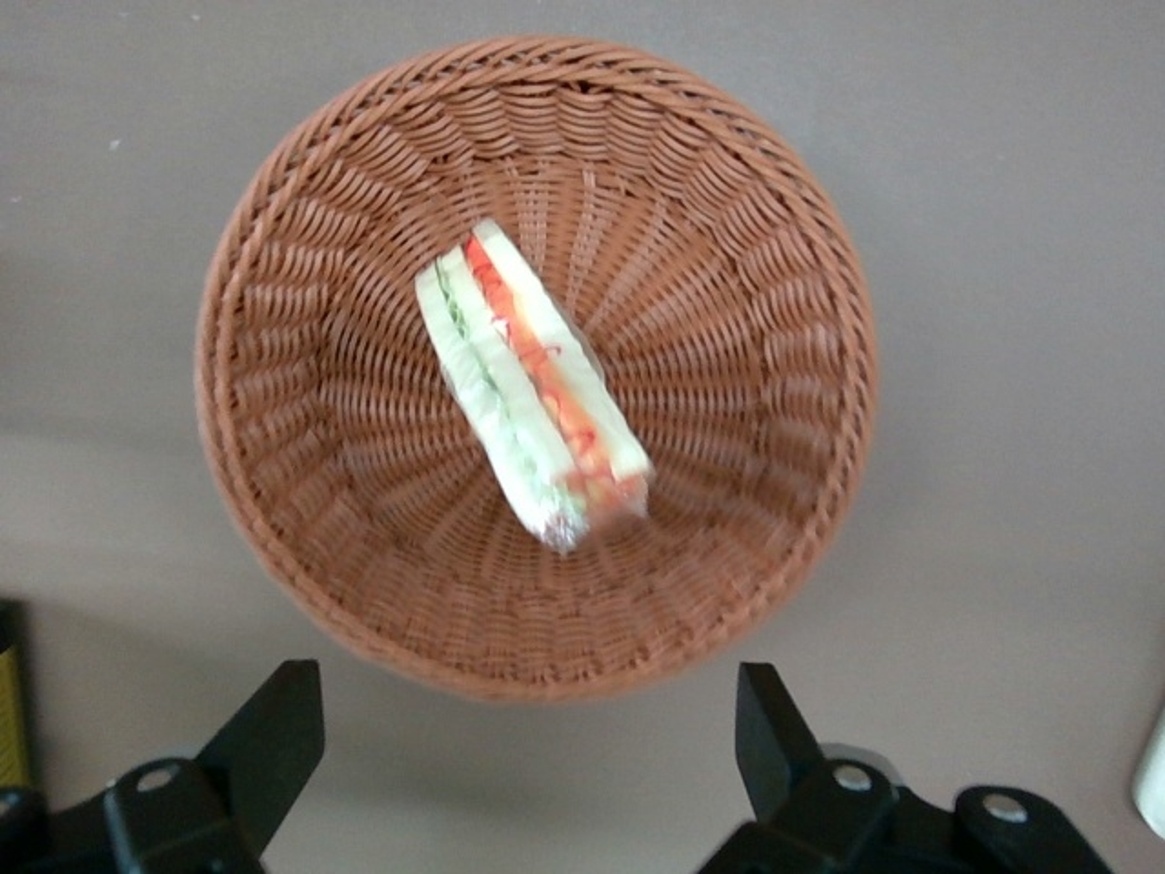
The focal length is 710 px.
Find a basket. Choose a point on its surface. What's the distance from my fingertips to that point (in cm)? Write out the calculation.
Where the fingertips would meet: pixel (535, 672), depth ≈ 16.3 cm
Basket: pixel (328, 547), depth ≈ 34.1 cm
Ahead = object depth − fingertip depth = 34.1 − 16.3 = 17.8 cm
Right of the fingertips ≈ -11.3 cm
Down from the fingertips ≈ -0.4 cm
Total distance = √(ahead² + right² + down²) = √(17.8² + (-11.3)² + (-0.4)²) = 21.1 cm
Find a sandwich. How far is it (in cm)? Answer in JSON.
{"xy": [534, 383], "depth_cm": 26.2}
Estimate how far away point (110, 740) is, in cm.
42.2
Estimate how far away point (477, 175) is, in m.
0.317
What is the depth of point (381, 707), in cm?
41.5
